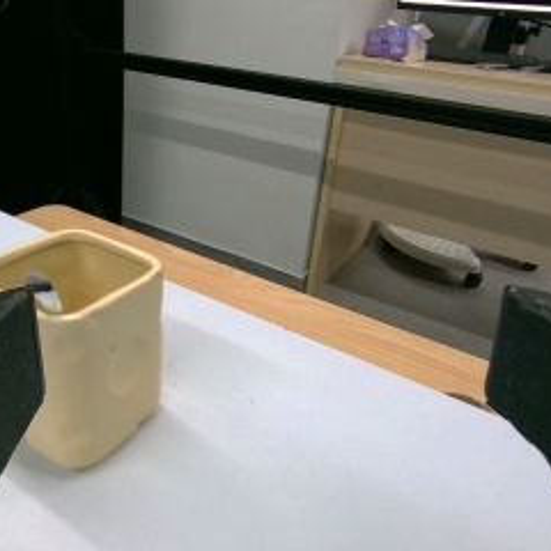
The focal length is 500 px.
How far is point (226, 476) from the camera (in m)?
0.29
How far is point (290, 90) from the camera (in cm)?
108.5
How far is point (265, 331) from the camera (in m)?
0.41
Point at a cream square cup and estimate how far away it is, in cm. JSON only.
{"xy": [102, 336], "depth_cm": 24.4}
